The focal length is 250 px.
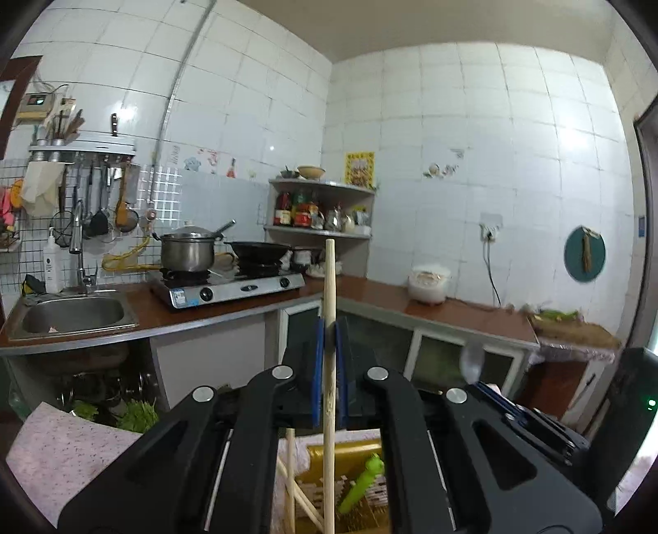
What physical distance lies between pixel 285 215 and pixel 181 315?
3.532ft

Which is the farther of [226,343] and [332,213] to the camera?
[332,213]

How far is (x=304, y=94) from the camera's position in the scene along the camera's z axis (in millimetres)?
1746

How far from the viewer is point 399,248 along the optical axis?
5.598 feet

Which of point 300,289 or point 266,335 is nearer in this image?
point 266,335

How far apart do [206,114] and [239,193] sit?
0.552m

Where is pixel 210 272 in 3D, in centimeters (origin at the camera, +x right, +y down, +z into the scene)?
(-50.8, 4.6, 101.0)

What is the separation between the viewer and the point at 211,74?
3.597 feet

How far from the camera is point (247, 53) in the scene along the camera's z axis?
4.032ft

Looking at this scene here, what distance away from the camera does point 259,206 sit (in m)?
1.644

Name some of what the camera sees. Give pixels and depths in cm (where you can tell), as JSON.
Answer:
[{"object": "rice cooker", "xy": [427, 283], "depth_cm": 124.9}, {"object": "yellow utensil holder", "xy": [350, 456], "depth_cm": 18.3}, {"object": "corner shelf", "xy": [321, 214], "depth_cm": 176.2}, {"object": "pot", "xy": [189, 255], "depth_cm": 90.0}, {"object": "green utensil", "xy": [364, 481]}, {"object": "wooden chopstick", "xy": [330, 287], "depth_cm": 13.5}]

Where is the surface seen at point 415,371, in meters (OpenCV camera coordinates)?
(0.418, 0.526, 1.087)

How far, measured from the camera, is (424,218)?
1592mm

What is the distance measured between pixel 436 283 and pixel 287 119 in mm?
1525

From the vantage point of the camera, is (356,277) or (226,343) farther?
(356,277)

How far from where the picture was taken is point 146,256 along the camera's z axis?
1050 millimetres

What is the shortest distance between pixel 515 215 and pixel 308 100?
1772 mm

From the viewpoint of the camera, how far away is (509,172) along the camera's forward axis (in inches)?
48.31
